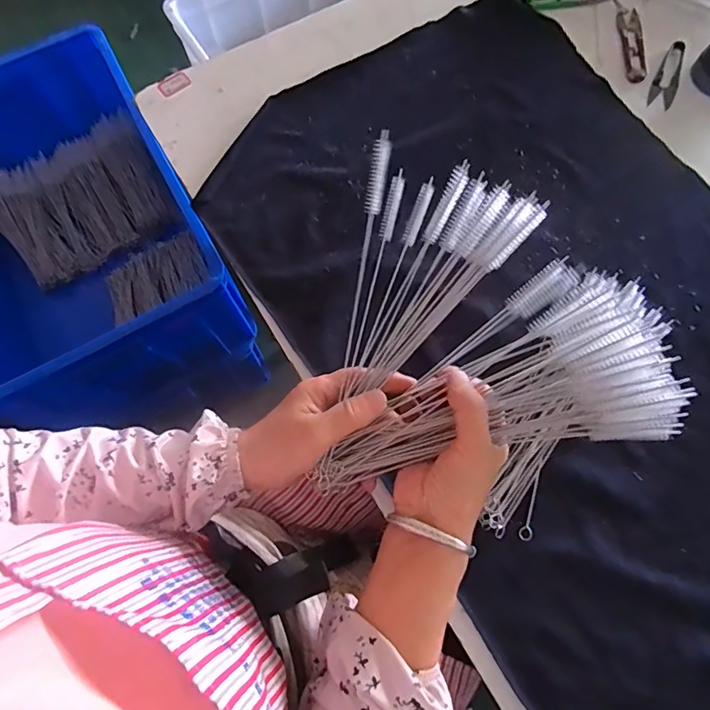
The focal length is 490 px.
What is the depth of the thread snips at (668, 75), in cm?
57.6
